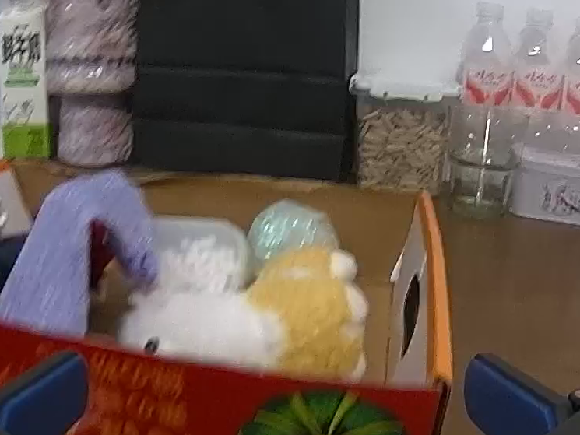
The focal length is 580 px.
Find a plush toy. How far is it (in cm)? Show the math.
Location: (300, 316)
Endpoints: (134, 298), (366, 314)
Size in the image = sqrt((366 - 134)^2 + (314 - 298)^2) = 233 px
Actual size ≈ 11.1 cm
Distance = focal length * actual size / size in the image = 580 * 11.1 / 233 = 27.6 cm
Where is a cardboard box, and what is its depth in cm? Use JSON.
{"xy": [192, 425], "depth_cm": 19.3}
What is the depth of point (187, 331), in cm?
25.1
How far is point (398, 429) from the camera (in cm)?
17.8
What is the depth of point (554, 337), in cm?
33.6
